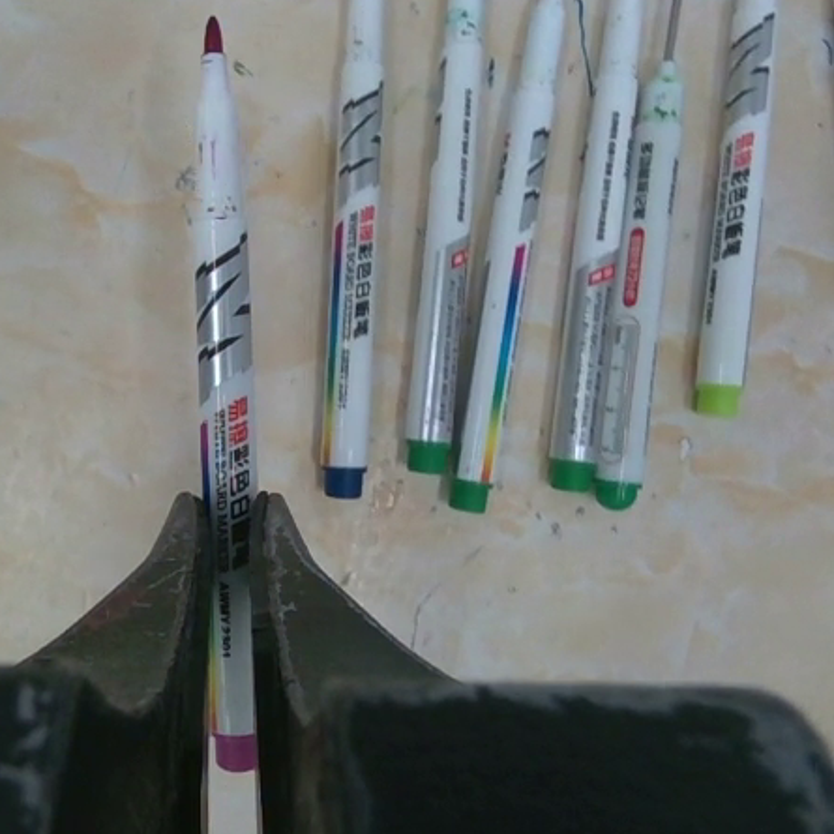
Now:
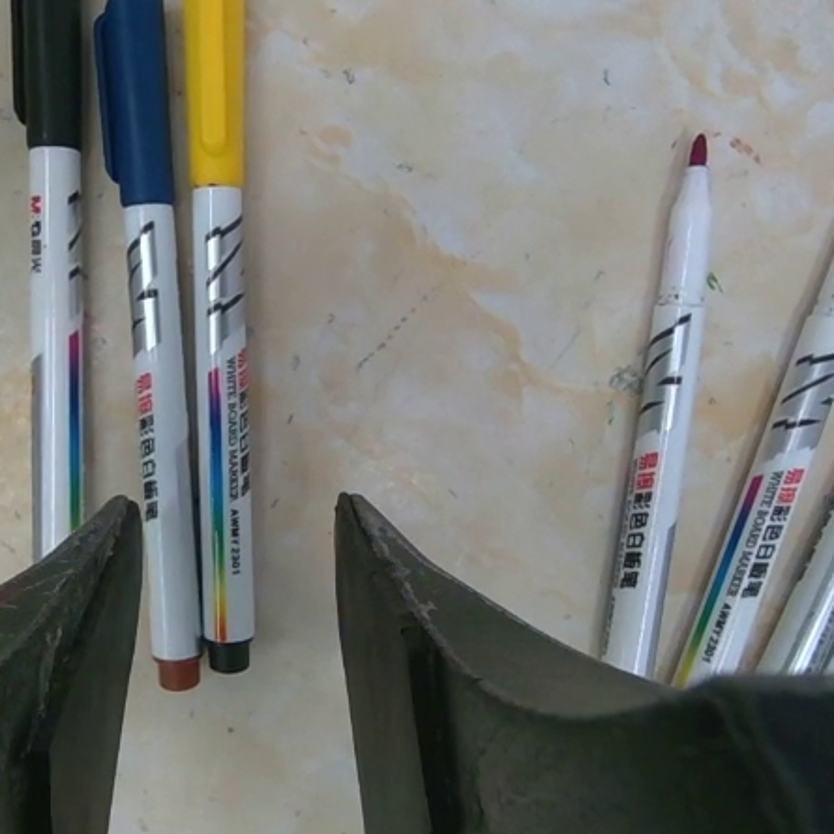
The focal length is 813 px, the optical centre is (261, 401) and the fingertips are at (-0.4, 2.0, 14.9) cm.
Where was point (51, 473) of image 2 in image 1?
out of view
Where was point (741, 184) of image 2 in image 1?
out of view
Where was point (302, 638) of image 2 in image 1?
out of view
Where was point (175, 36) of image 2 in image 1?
out of view
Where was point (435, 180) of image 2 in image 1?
out of view
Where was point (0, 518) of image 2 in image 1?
out of view
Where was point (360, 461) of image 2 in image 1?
out of view
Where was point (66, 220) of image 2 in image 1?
out of view
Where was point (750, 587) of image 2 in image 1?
[359, 326]
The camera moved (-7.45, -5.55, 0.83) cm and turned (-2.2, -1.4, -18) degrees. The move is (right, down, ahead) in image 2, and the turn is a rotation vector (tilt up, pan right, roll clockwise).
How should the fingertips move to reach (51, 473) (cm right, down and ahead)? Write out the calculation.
In image 1: out of view, so can't triangulate
Depth ≈ 16.3 cm
Right of the camera = (x − centre x) × depth / focal length = (51 − 261) × 16.3 / 813 = -4.2 cm
Down from the camera = (y − centre y) × depth / focal length = (473 − 401) × 16.3 / 813 = 1.4 cm
From the fingertips = (right, down, depth) − fingertips = (-4.2, 1.4, 16.3) − (-0.4, 2.0, 14.9) = (-3.8, -0.6, 1.4) cm
Between the fingers? maybe
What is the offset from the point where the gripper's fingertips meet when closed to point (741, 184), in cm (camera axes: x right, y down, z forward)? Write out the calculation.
In image 1: out of view, so can't triangulate
Depth ≈ 17.6 cm
Right of the camera = (x − centre x) × depth / focal length = (741 − 261) × 17.6 / 813 = 10.4 cm
Down from the camera = (y − centre y) × depth / focal length = (184 − 401) × 17.6 / 813 = -4.7 cm
From the fingertips = (right, down, depth) − fingertips = (10.4, -4.7, 17.6) − (-0.4, 2.0, 14.9) = (10.8, -6.7, 2.7) cm
Between the fingers? no
